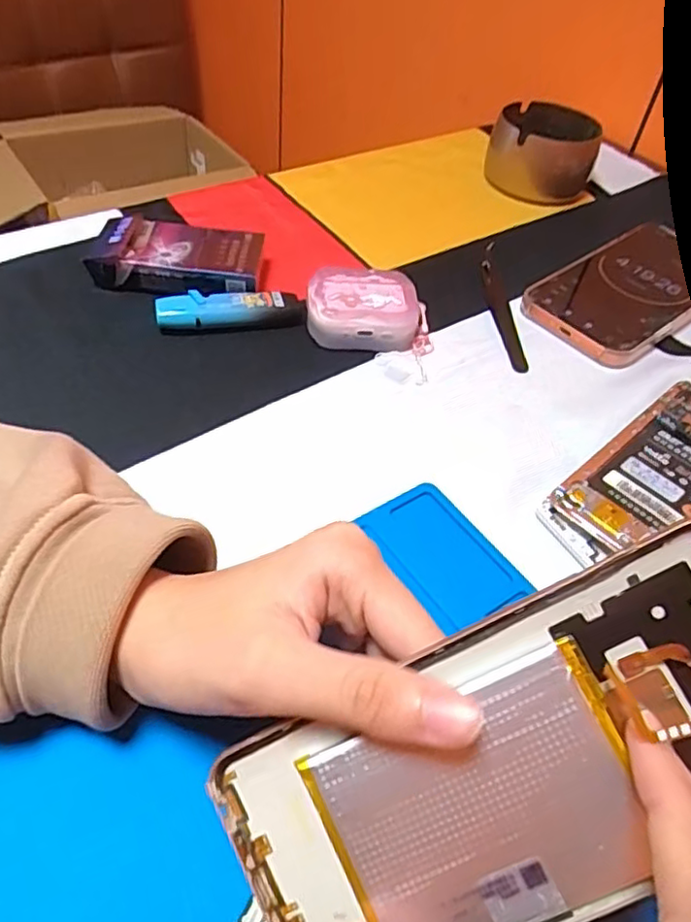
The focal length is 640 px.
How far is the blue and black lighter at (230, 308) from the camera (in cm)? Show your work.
Opposite edges: (154, 310), (305, 310)
Physical span: about 9.0 cm
Span in pixels = 305 - 154 = 151 px
Distance = focal length * physical span / span in pixels = 640 * 9.0 / 151 = 38.1 cm
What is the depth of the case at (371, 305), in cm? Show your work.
Opposite edges: (306, 310), (422, 310)
Physical span: about 6.9 cm
Span in pixels = 422 - 306 = 116 px
Distance = focal length * physical span / span in pixels = 640 * 6.9 / 116 = 38.1 cm
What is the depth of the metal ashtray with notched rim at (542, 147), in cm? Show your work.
Opposite edges: (485, 154), (598, 154)
Physical span: about 9.4 cm
Span in pixels = 598 - 485 = 113 px
Distance = focal length * physical span / span in pixels = 640 * 9.4 / 113 = 53.2 cm
